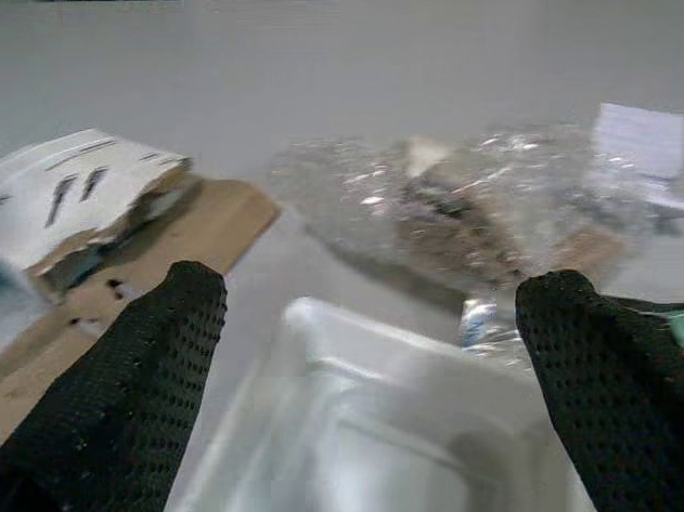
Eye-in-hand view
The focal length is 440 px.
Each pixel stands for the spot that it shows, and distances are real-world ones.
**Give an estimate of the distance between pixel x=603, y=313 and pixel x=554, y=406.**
0.024 meters.

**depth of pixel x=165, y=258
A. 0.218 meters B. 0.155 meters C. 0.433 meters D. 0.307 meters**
A

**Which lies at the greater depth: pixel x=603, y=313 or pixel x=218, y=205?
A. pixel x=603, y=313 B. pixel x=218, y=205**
B

